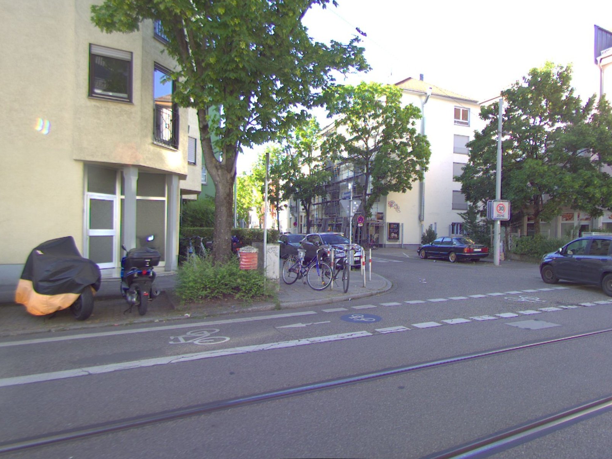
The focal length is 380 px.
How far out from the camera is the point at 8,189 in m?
9.01

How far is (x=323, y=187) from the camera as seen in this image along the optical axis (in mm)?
43815

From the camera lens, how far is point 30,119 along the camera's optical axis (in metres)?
9.17

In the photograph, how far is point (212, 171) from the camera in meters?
8.03

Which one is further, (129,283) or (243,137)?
(243,137)

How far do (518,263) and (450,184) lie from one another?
20.8 meters

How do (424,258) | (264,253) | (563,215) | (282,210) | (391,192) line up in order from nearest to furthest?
1. (264,253)
2. (424,258)
3. (563,215)
4. (391,192)
5. (282,210)

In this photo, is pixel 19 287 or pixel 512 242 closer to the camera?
pixel 19 287

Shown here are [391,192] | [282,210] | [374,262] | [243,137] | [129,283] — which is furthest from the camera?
[282,210]

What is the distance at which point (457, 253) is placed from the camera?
19.8 m

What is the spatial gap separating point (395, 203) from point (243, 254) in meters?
29.1

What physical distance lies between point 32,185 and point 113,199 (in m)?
2.99

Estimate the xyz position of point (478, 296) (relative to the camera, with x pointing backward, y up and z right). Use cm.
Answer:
(-845, -148, 398)

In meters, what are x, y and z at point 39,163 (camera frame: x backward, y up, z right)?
(-9.25, 1.50, -6.26)

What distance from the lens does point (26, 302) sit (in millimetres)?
6291

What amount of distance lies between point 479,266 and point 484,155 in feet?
28.1

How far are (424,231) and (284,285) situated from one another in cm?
2312

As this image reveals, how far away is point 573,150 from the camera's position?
70.1ft

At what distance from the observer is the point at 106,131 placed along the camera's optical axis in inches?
379

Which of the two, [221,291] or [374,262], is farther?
[374,262]

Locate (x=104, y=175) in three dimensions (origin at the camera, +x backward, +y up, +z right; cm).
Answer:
(-1183, 156, -610)

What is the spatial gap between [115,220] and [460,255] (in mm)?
16437

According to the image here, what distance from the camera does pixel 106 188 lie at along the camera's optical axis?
11.9 metres
